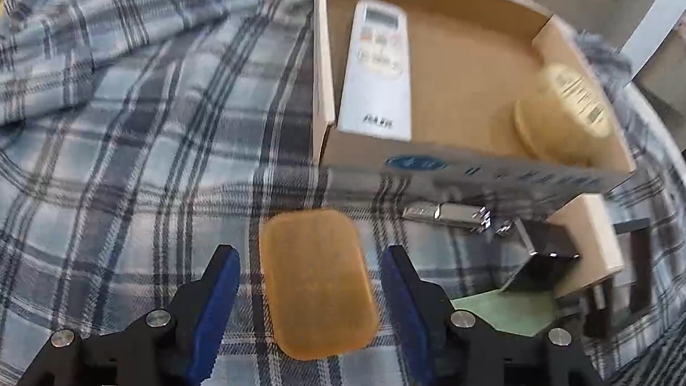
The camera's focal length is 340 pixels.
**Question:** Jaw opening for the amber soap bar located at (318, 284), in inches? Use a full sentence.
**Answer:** The amber soap bar located at (318, 284) is approximately 1.6 in in width.

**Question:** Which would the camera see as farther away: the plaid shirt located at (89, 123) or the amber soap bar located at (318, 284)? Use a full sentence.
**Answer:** Seen from the camera, of the plaid shirt located at (89, 123) and the amber soap bar located at (318, 284) the further one is the plaid shirt.

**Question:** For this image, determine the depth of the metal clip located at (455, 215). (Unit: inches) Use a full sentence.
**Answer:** Along the camera's viewing axis, the metal clip located at (455, 215) is 6.5 in out.

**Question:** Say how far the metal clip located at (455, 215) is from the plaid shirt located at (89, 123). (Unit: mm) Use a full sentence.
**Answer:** distance from the metal clip located at (455, 215) to the plaid shirt located at (89, 123) is roughly 211 mm

